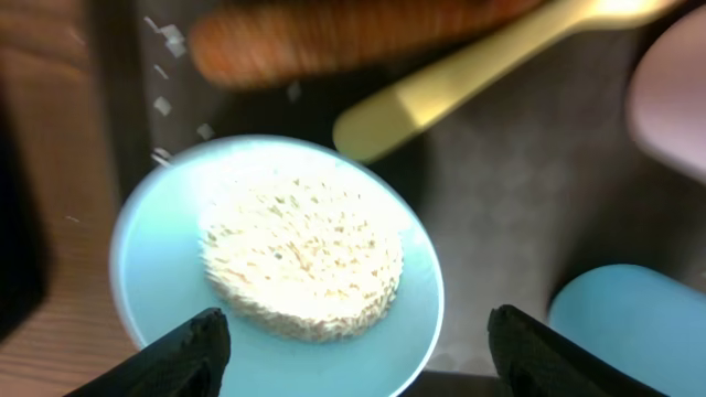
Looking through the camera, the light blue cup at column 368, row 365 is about fifteen centimetres away.
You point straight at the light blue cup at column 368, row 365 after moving one centimetre right and six centimetres down.
